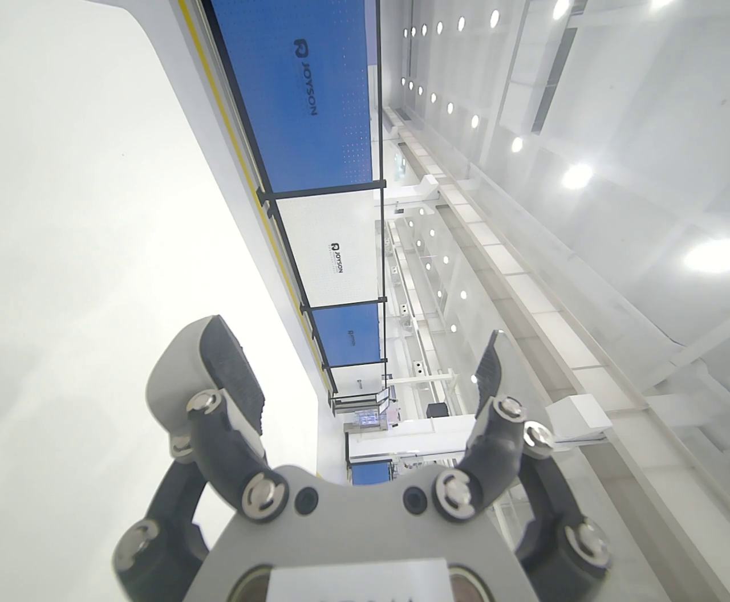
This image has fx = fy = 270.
How far away does pixel [185, 119] sit from the point where this was shot? Measure in m. Answer in a sentence. Answer: The distance between the lens and pixel [185, 119] is 0.35m.
How much farther into the scene does pixel [391, 287] lie than pixel [270, 30]? Measure in m. Answer in a sentence. Answer: Behind pixel [270, 30], at a greater camera distance, sits pixel [391, 287], by 4.75m.
Find the depth of pixel [558, 88]. Measure in m. Answer in a sentence. Answer: Seen from the camera, pixel [558, 88] lies at a depth of 3.34m.
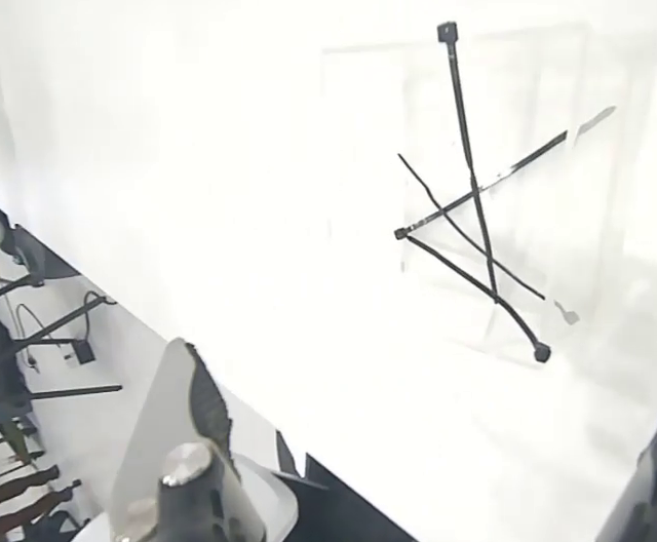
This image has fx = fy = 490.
How far away does pixel [266, 50] sit from the point where this was shot? Measure in m. Answer in a sentence. Answer: The distance between the lens and pixel [266, 50] is 0.25m.
How much farther into the scene does pixel [441, 399] lie than pixel [631, 189]? Measure in m. Answer in a sentence. Answer: Behind pixel [631, 189], at a greater camera distance, sits pixel [441, 399], by 0.08m.
Find the depth of pixel [98, 108]. Measure in m. Answer in a sentence. Answer: Seen from the camera, pixel [98, 108] lies at a depth of 0.41m.
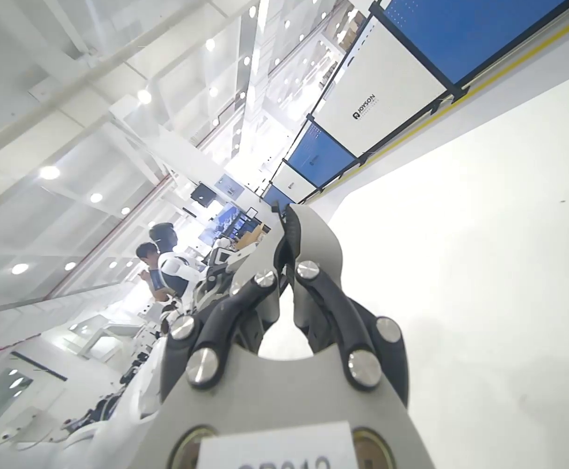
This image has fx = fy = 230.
How far away does pixel [329, 10] sit from the point where this was shot? Measure in m. Answer in a sentence. Answer: The distance between the lens and pixel [329, 10] is 5.01m.
Find the depth of pixel [177, 48]. Measure in m. Answer in a sentence. Answer: Seen from the camera, pixel [177, 48] lies at a depth of 3.35m.
